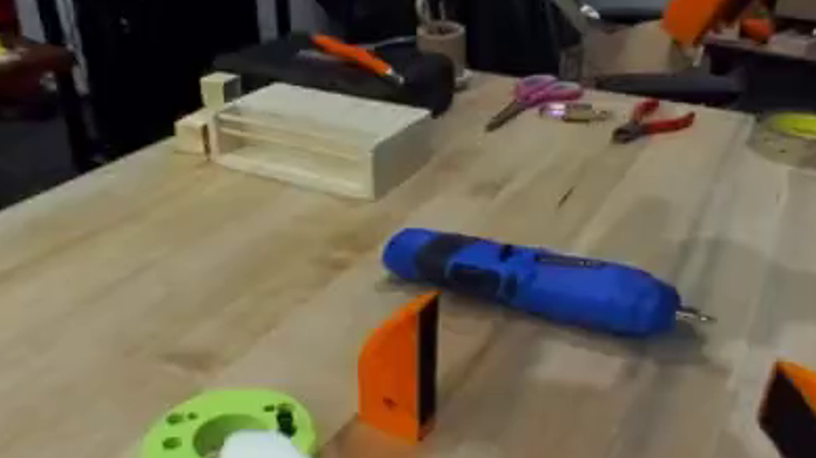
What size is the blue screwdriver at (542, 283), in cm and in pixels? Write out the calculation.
True size ≈ 22.8 cm
Endpoints: (383, 252), (710, 317)
Size in pixels = √((710 − 383)² + (317 − 252)²) = 333 px
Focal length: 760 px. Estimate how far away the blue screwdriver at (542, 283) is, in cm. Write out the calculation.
Depth = focal length × true size ÷ size in pixels = 760 × 22.8 ÷ 333 = 52.0 cm
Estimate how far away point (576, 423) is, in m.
0.434
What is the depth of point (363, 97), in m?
0.779
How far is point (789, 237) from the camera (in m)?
0.628
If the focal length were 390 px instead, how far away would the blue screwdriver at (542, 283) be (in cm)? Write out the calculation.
Depth = focal length × true size ÷ size in pixels = 390 × 22.8 ÷ 333 = 26.7 cm
